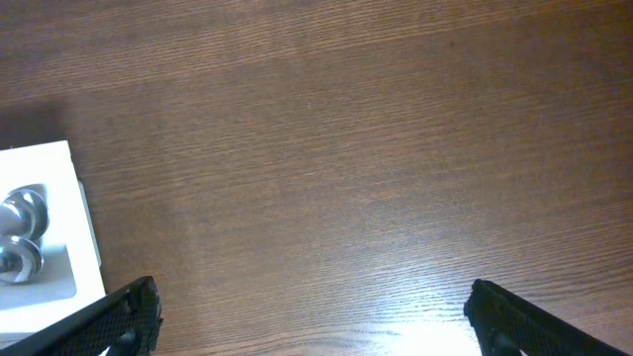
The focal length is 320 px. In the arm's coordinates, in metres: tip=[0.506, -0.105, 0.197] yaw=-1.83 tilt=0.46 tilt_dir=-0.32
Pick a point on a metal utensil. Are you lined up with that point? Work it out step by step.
Metal utensil: pixel (21, 253)
Going straight down, the gripper lands at: (307, 221)
Offset right in the picture ≈ -0.224 m
Offset up in the picture ≈ -0.023 m
Picture right, in the arm's axes = (cos(yaw), sin(yaw)) = (cos(-1.83), sin(-1.83)) = (-0.256, -0.967)
Picture up, in the arm's axes = (-sin(yaw), cos(yaw)) = (0.967, -0.256)
Move = offset right * picture right + offset up * picture up = -0.224 * (-0.256, -0.967) + (-0.023) * (0.967, -0.256) = (0.035, 0.222) m
Goal = tip + move = (0.506, -0.105) + (0.035, 0.222) = (0.541, 0.117) m
Distance to move = sqrt(0.035^2 + 0.222^2) = 0.225 m
Lined up (within 0.02 m)? 0.225 >= 0.02, so no
